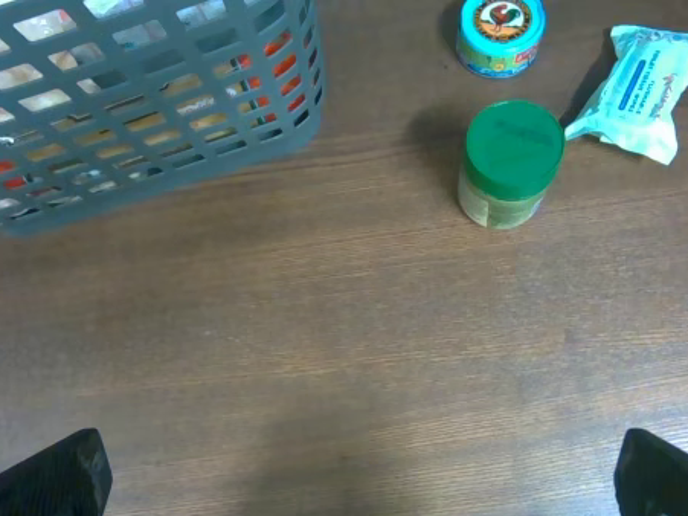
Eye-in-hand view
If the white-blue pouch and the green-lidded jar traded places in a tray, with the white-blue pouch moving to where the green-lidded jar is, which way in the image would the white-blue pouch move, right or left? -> left
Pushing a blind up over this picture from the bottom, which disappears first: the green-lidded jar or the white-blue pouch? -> the green-lidded jar
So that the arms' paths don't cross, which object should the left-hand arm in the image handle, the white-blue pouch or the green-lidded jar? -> the green-lidded jar
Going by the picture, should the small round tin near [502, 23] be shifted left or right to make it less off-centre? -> left
